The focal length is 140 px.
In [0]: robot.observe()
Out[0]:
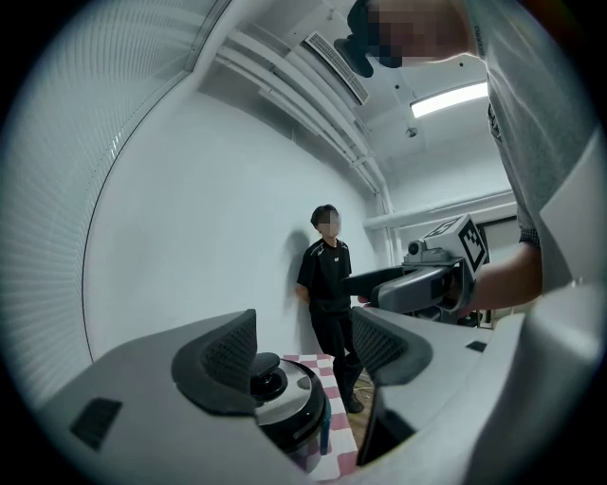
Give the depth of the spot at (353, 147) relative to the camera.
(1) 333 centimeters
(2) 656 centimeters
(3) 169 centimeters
3
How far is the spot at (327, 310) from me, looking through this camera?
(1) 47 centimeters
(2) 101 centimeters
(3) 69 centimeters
2
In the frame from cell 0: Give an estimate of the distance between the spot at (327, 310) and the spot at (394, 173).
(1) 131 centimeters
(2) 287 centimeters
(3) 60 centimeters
2
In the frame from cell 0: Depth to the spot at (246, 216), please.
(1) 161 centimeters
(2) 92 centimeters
2
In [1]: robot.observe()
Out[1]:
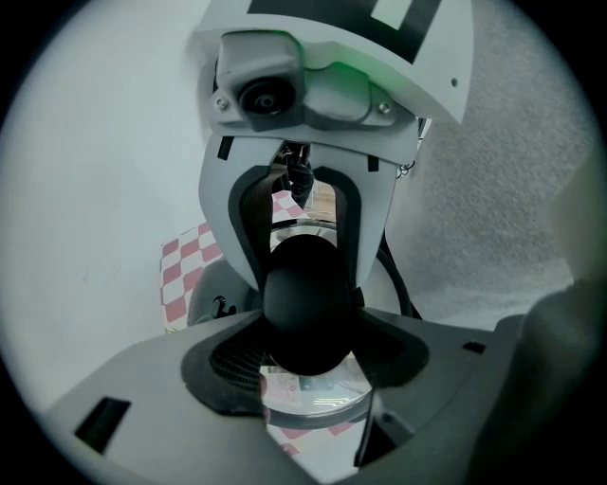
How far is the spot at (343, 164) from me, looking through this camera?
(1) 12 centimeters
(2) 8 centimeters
2
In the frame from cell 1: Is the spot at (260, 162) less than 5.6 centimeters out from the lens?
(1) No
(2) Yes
1
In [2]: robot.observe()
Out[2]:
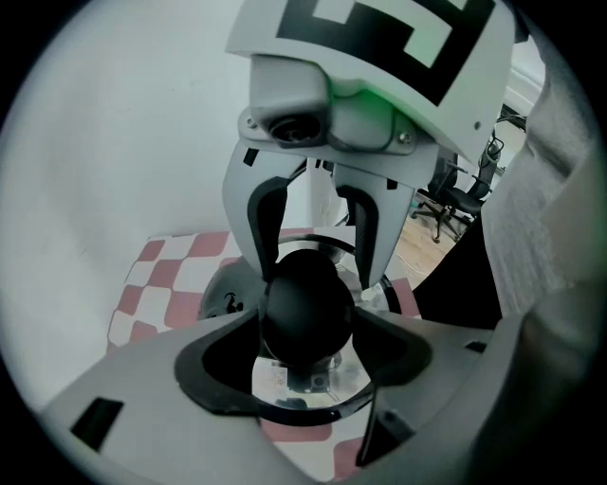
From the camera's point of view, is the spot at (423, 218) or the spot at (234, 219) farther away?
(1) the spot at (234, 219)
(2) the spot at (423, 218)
2
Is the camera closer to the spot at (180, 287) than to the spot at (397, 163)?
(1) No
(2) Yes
1
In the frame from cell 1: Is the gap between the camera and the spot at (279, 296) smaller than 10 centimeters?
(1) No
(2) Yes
2
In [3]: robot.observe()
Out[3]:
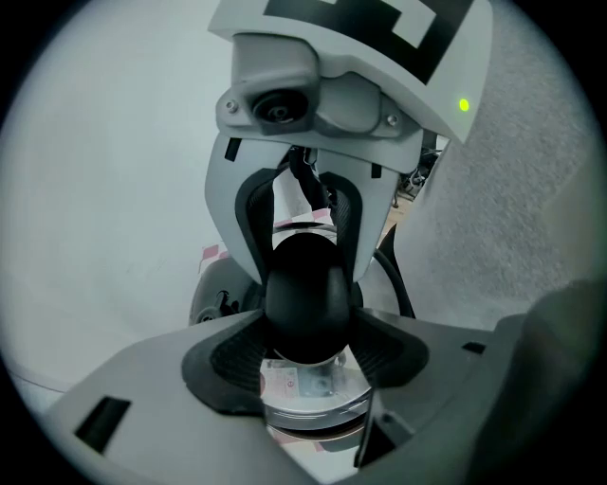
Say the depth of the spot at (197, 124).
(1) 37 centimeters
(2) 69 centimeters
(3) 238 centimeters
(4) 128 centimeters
1
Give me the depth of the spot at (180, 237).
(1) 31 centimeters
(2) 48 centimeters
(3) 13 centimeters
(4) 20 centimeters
2
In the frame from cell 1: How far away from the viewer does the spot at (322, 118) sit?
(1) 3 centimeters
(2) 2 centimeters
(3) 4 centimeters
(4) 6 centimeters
4
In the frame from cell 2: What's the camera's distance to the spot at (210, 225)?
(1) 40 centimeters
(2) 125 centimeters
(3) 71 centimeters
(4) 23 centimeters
1
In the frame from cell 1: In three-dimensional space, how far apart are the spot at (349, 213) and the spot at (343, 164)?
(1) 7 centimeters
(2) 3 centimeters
2
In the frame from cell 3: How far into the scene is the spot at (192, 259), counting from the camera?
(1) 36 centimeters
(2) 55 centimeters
2
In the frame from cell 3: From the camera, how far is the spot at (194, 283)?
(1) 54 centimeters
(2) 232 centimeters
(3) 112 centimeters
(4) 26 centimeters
1
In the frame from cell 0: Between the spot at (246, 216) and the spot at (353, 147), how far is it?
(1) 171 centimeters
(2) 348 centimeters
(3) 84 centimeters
1
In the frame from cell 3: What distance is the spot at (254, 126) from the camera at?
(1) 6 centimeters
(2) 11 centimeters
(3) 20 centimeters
1
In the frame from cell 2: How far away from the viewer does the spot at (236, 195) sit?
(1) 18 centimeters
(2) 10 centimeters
2
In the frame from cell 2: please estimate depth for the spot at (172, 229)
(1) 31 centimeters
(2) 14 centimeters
1
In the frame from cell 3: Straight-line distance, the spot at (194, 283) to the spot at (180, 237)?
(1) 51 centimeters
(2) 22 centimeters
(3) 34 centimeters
2
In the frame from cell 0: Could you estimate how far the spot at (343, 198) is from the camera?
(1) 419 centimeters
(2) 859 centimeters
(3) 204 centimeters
3
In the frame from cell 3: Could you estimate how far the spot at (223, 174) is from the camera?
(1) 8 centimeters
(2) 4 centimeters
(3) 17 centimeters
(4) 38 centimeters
1
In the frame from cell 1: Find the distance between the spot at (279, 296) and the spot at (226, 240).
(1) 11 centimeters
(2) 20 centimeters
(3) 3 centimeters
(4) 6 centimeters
4
